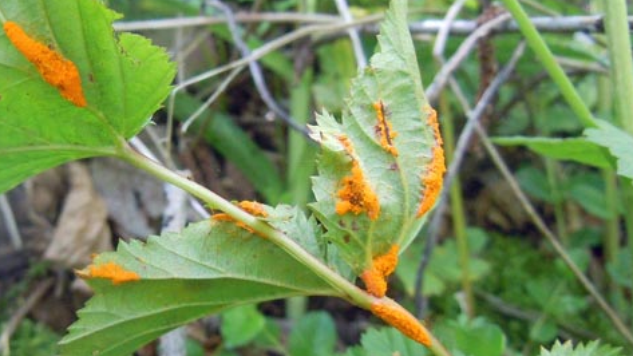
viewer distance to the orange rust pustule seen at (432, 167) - 13.5 cm
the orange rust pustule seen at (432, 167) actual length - 1.4 cm
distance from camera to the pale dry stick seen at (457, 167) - 21.5 cm
